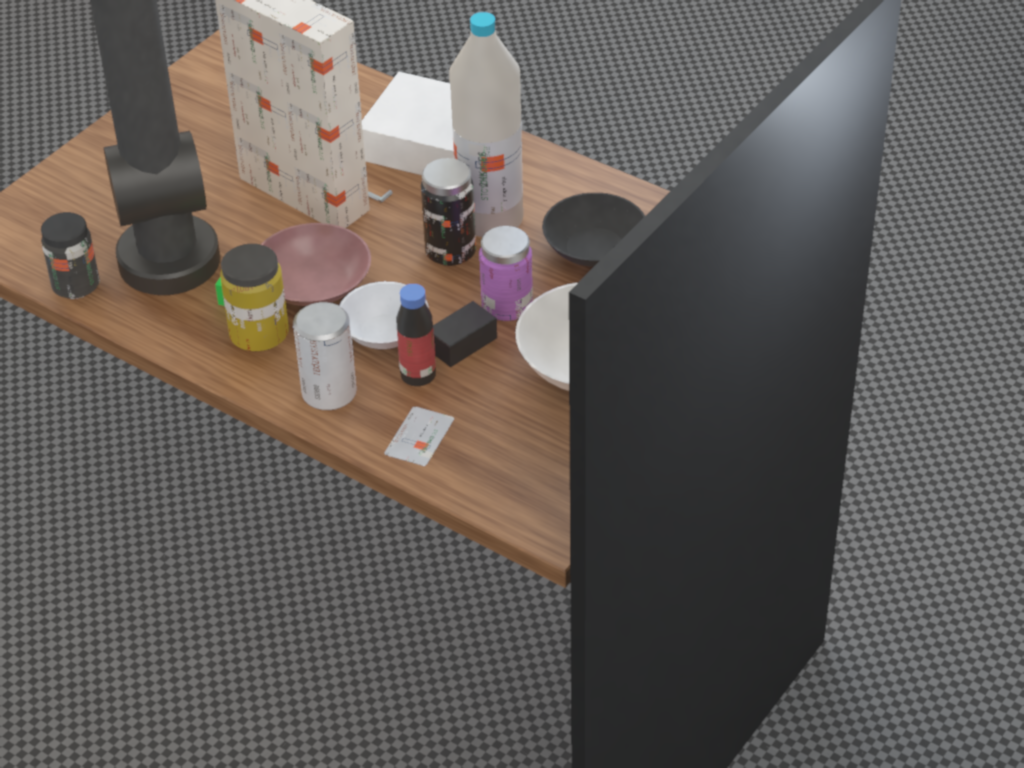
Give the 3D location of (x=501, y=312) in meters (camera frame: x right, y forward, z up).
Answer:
(-0.013, 2.738, 0.089)

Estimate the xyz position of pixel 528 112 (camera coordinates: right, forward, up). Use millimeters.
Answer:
(32, 4299, 530)

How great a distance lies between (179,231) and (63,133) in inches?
63.21

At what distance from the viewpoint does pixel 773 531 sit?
9.565 feet

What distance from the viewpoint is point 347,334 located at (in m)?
2.584

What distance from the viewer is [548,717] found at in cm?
324.4

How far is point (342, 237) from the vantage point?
2.837m

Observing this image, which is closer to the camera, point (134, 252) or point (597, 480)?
point (597, 480)

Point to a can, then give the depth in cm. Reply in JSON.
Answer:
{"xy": [325, 356], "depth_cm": 258.1}

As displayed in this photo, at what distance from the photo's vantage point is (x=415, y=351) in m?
2.633

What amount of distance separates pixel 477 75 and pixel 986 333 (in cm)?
143.9

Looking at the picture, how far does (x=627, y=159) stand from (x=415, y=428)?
5.482 feet

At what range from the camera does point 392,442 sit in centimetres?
260.5

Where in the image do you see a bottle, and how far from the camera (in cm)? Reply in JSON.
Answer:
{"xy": [415, 337], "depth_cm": 261.7}

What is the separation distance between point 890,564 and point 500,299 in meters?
1.017

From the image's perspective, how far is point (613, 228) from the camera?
2868mm

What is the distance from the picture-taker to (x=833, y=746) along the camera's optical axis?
319.5 centimetres

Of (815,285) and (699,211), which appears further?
(815,285)
